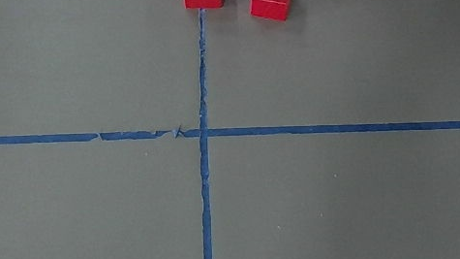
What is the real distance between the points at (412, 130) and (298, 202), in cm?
17.3
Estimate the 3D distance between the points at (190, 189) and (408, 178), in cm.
26.6
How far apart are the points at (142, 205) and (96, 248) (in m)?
0.071
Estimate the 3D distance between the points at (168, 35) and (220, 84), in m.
0.097
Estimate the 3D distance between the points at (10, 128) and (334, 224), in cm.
41.2
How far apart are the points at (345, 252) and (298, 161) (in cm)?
12.0
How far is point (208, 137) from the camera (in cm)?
83.1
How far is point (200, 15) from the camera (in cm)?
89.8
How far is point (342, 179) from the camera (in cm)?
81.6
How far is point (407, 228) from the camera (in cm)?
79.7
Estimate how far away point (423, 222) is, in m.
0.800
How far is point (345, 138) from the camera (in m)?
0.842
